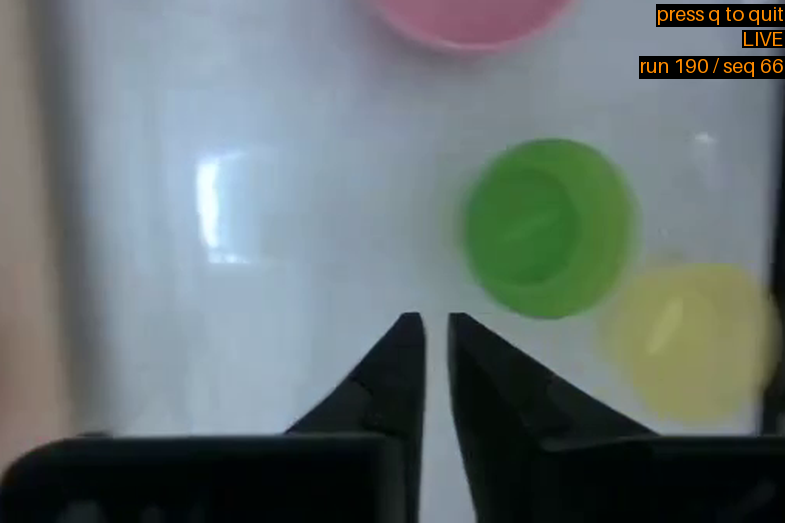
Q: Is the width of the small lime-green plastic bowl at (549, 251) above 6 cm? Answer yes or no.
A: yes
